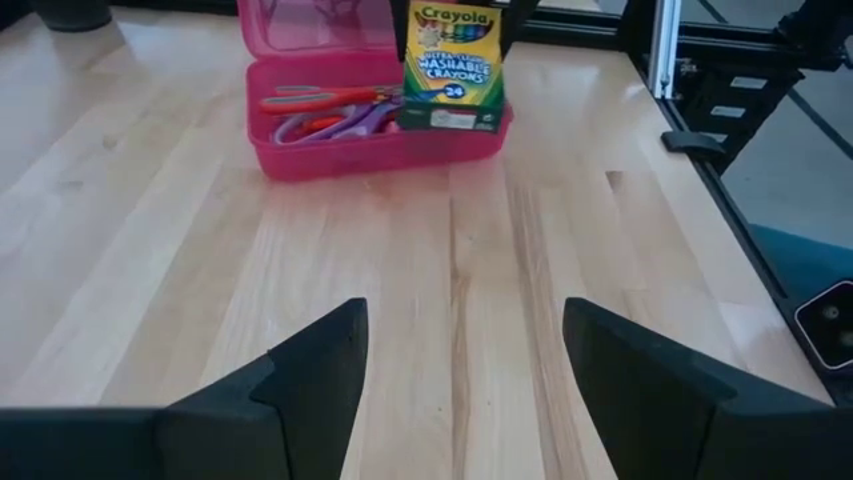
To point straight at the scissors at pixel (300, 99), the robot's hand shifts in its camera picture up.
Among the pink case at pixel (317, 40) and the yellow-green crayon box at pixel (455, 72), the end effector's fingertips are closer to the yellow-green crayon box.
Taken left-right from the claw, the scissors at pixel (300, 99) are located 0.12 m to the left.
The range from the camera to the scissors at pixel (300, 99) is 0.36 m.
